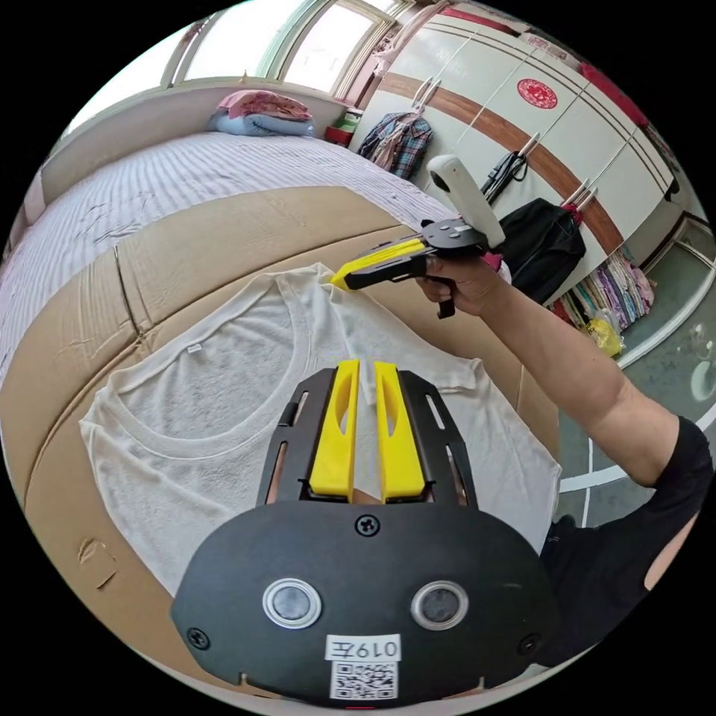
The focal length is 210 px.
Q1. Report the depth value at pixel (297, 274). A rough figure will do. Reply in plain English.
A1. Close to 13 inches.

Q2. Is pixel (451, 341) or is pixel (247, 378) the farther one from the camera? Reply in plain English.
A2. Pixel (451, 341).

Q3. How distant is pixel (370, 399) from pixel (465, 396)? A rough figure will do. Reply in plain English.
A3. approx 8 inches

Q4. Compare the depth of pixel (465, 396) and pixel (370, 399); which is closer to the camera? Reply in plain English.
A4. Pixel (370, 399) is closer.

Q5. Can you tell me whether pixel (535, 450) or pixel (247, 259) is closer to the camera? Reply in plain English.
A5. Going with pixel (247, 259).

